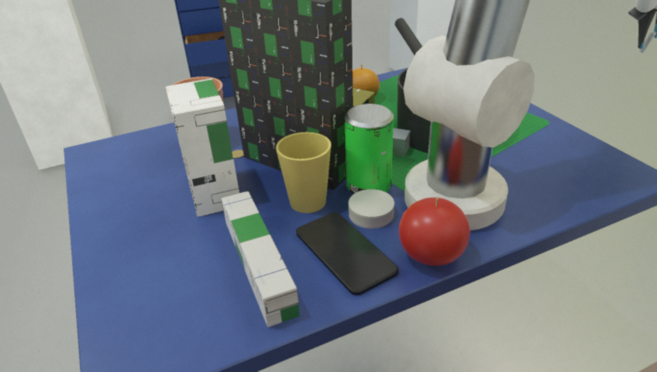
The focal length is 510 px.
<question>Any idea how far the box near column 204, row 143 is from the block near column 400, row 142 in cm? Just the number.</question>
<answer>31.6</answer>
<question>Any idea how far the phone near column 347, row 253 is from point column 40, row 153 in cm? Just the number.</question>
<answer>186.6</answer>
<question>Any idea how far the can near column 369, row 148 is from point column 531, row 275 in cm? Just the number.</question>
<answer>102.3</answer>
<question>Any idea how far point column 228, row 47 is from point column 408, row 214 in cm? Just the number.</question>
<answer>36.1</answer>
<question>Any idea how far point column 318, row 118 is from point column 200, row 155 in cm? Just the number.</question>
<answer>16.7</answer>
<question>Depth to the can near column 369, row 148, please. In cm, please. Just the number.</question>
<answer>68.2</answer>
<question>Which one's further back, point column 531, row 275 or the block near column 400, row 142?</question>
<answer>point column 531, row 275</answer>
